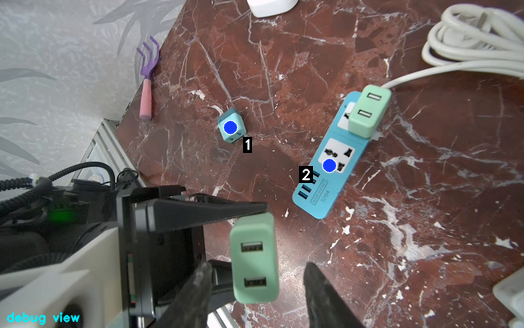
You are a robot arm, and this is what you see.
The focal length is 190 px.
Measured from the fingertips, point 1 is 25.9cm away.
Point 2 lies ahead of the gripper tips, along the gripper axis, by 15.3cm.
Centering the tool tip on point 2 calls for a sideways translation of 10.0cm right.
